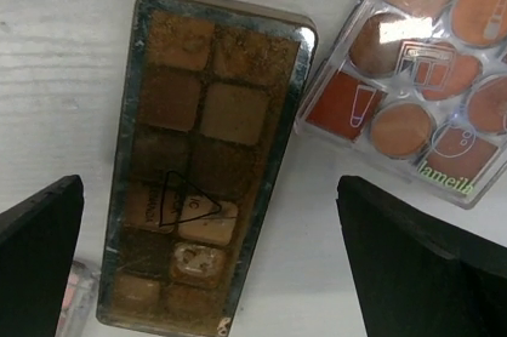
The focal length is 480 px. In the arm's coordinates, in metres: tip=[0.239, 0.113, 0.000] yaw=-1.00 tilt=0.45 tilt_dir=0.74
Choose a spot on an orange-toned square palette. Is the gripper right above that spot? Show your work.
Orange-toned square palette: at (451, 54)
Where the gripper would land: (208, 180)
Offset right in the image ~ 0.071 m
Offset up in the image ~ 0.042 m
Image right, in the arm's axes = (cos(yaw), sin(yaw)) = (cos(-1.00), sin(-1.00)) = (0.540, -0.841)
Image up, in the arm's axes = (-sin(yaw), cos(yaw)) = (0.841, 0.540)
Move = offset right * image right + offset up * image up = 0.071 * (0.540, -0.841) + 0.042 * (0.841, 0.540) = (0.074, -0.037) m
Goal = tip + move = (0.239, 0.113) + (0.074, -0.037) = (0.313, 0.076) m
Distance to move = sqrt(0.074**2 + (-0.037)**2) = 0.083 m
Lined up (within 0.02 m)? 0.083 >= 0.02, so no
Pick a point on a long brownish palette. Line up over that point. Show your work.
Long brownish palette: at (205, 228)
Where the gripper would land: (208, 180)
Offset right in the image ~ -0.002 m
Offset up in the image ~ -0.019 m
Image right, in the arm's axes = (cos(yaw), sin(yaw)) = (cos(-1.00), sin(-1.00)) = (0.540, -0.841)
Image up, in the arm's axes = (-sin(yaw), cos(yaw)) = (0.841, 0.540)
Move = offset right * image right + offset up * image up = -0.002 * (0.540, -0.841) + (-0.019) * (0.841, 0.540) = (-0.017, -0.009) m
Goal = tip + move = (0.239, 0.113) + (-0.017, -0.009) = (0.222, 0.104) m
Distance to move = sqrt((-0.017)**2 + (-0.009)**2) = 0.019 m
Already lined up (within 0.02 m)? 0.019 < 0.02, so yes
